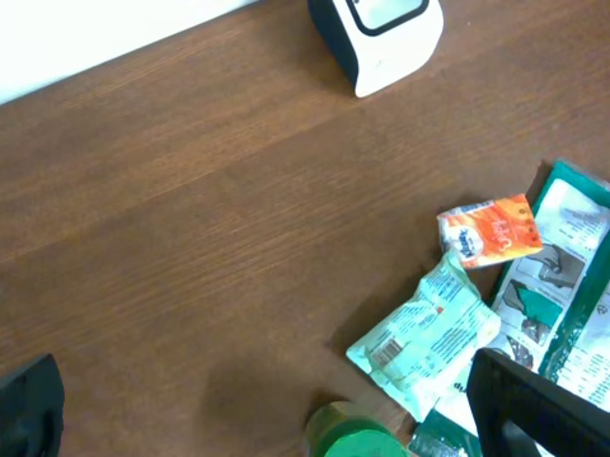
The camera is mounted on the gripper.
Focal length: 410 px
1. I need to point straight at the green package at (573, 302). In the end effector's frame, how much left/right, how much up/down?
right: 10.7 inches, down: 5.7 inches
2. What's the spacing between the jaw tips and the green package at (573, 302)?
15.0 inches
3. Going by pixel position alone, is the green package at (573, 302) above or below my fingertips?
above
